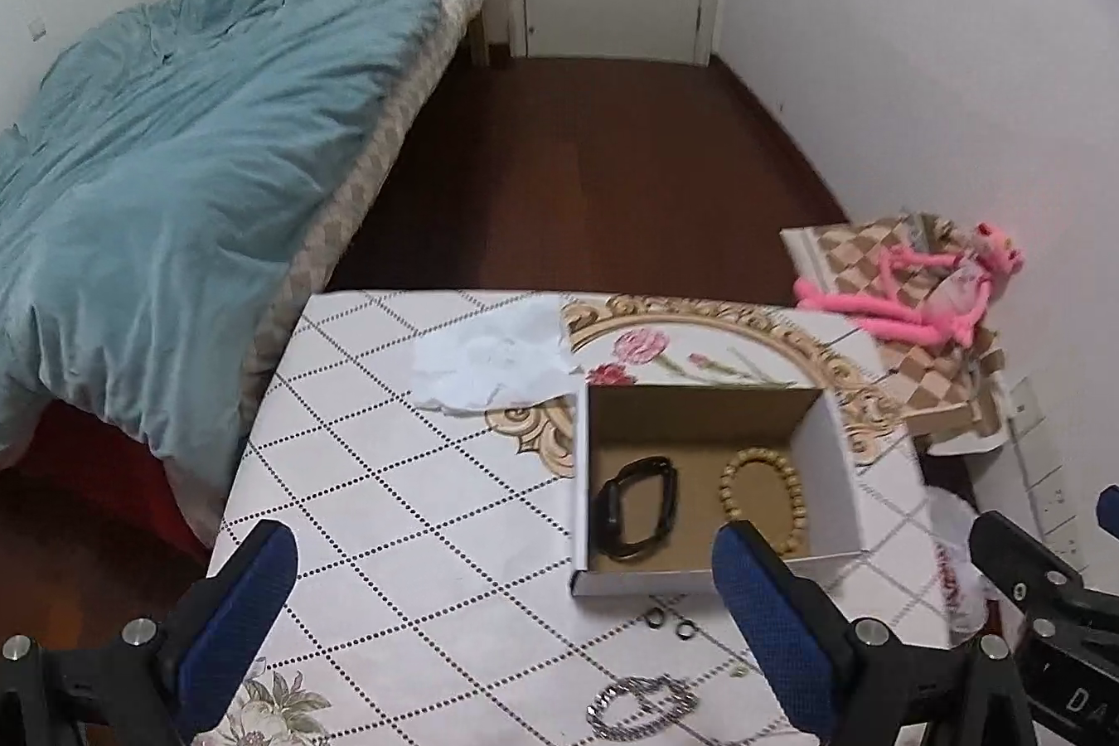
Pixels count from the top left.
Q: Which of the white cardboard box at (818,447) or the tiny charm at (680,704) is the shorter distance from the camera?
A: The tiny charm is nearer the lens.
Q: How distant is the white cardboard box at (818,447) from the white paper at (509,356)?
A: It comes to 9.8 in.
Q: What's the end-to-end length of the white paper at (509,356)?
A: My estimate is 5.1 in.
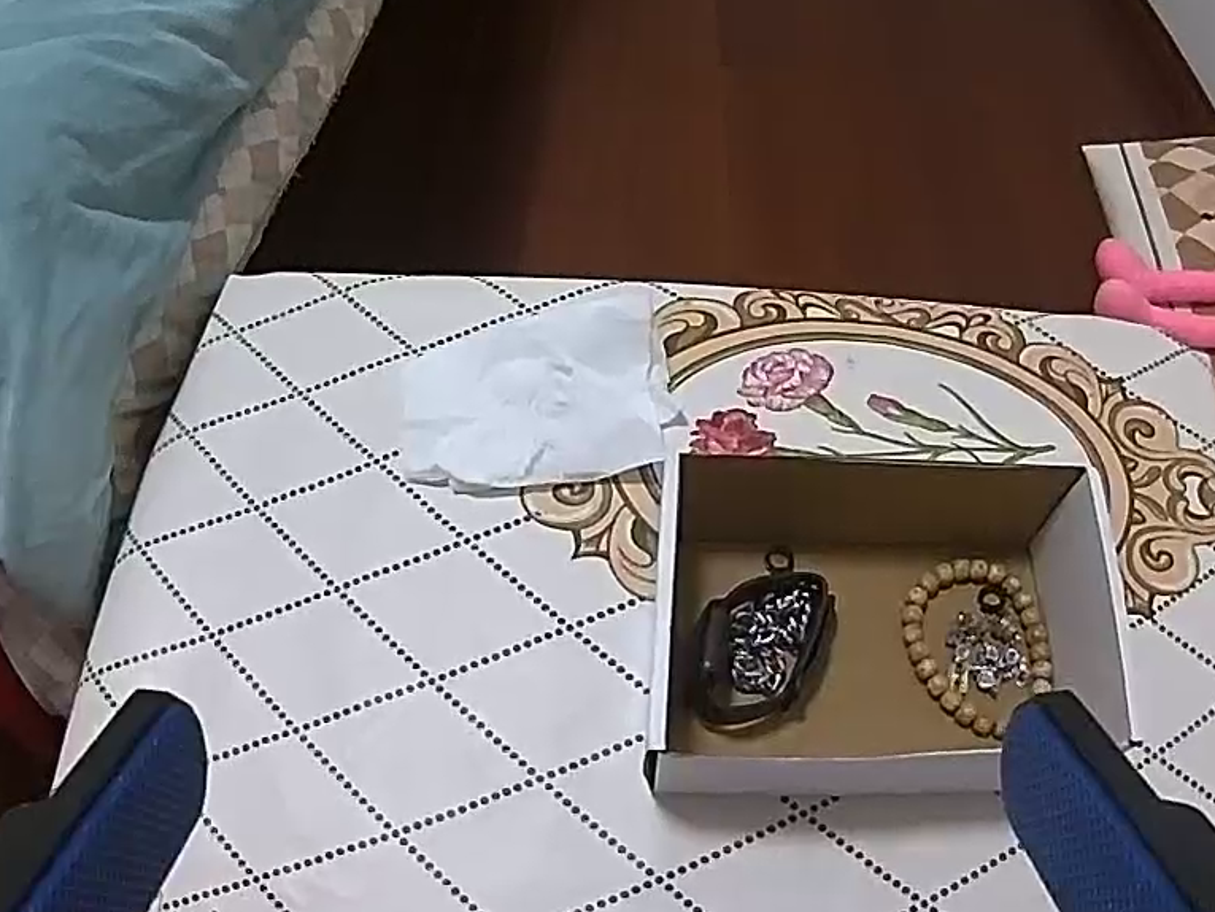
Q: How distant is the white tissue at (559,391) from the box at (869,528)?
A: It comes to 6.3 in.
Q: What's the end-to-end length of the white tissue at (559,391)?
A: My estimate is 5.2 in.
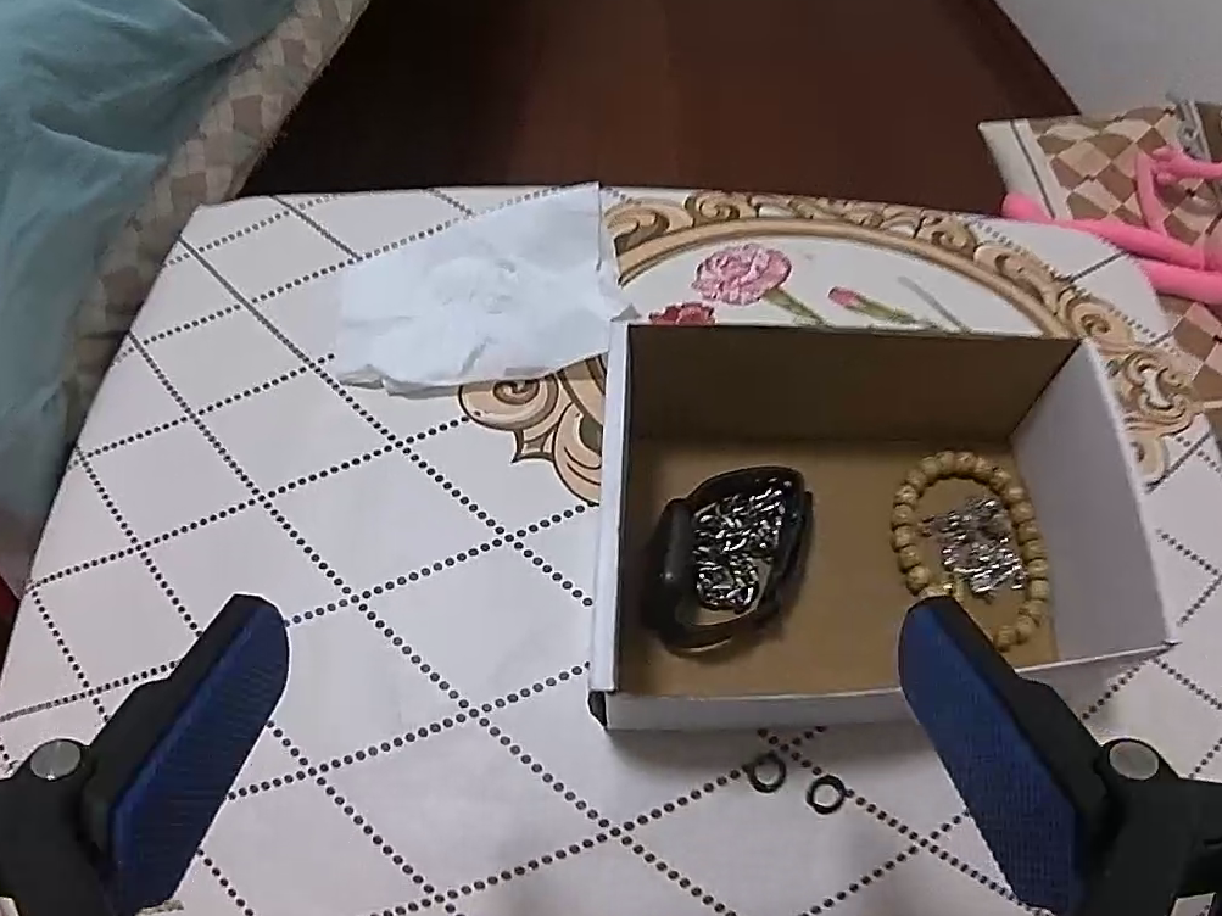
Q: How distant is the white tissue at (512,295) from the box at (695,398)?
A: It comes to 4.1 in.
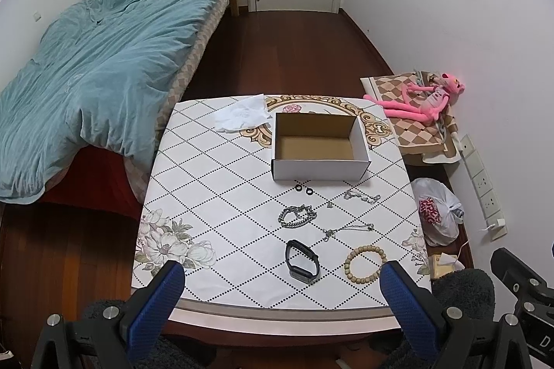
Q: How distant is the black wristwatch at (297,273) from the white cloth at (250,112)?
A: It comes to 14.9 in.
